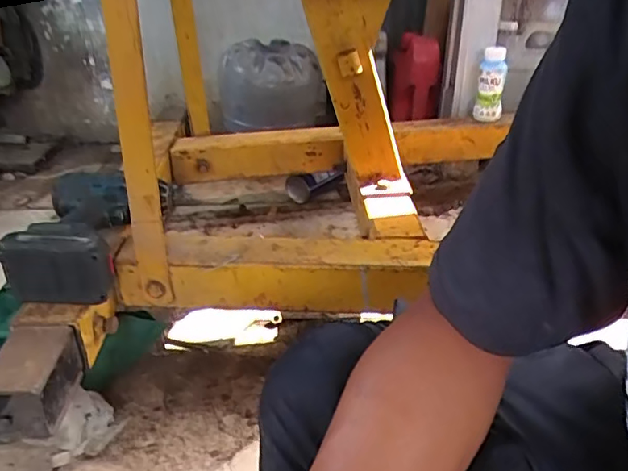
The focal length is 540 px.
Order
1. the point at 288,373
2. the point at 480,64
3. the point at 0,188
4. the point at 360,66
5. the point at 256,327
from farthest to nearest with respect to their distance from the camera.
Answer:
the point at 0,188 → the point at 480,64 → the point at 256,327 → the point at 360,66 → the point at 288,373

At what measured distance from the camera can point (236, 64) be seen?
41.82 inches

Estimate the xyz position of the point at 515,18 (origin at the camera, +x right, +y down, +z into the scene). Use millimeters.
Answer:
(427, -459, 1167)

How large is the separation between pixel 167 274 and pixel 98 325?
0.12m

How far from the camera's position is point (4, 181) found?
1.19 m

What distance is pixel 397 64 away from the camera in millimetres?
1194

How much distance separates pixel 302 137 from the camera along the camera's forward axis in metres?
1.01

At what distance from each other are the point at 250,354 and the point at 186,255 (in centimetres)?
19.0

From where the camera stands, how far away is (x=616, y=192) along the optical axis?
0.27 metres

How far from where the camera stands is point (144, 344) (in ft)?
2.37

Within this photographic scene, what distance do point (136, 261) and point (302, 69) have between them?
2.207 ft

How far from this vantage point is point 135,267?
0.68 metres

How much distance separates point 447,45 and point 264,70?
0.40 meters

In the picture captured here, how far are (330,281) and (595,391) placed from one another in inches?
12.28

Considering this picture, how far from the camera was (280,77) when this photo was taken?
3.780ft

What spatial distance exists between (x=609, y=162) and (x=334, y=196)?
3.027 ft

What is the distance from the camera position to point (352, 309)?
0.69 m

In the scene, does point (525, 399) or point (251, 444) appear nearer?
point (525, 399)

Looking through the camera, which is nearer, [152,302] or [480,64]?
[152,302]

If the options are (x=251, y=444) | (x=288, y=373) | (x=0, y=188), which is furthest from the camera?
(x=0, y=188)

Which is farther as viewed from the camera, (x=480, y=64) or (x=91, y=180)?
(x=480, y=64)

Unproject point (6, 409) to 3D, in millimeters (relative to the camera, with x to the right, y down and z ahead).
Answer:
(-301, 170, 527)

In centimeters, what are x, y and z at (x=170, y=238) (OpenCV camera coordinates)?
(-18.0, 0.4, 68.0)
